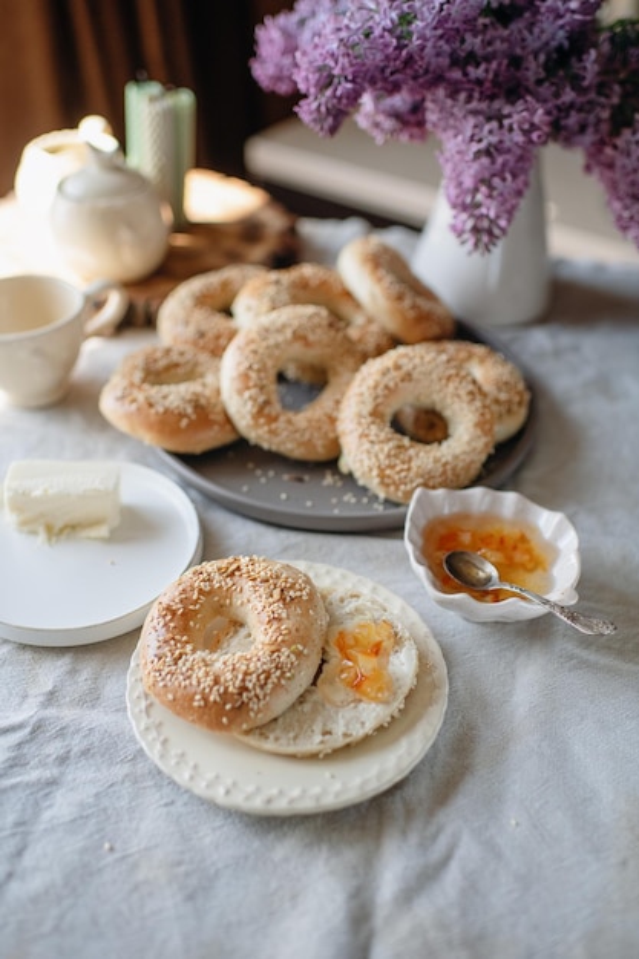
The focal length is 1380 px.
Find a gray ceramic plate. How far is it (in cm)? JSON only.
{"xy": [321, 481], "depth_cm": 90.2}
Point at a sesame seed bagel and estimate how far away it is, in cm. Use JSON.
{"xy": [233, 642], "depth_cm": 75.2}
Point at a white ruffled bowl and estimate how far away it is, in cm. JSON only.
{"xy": [506, 510], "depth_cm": 84.0}
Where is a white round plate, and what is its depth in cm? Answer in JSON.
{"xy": [299, 775], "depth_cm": 70.0}
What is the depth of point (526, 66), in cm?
87.1
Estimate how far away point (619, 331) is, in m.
1.089
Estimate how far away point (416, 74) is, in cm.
86.5
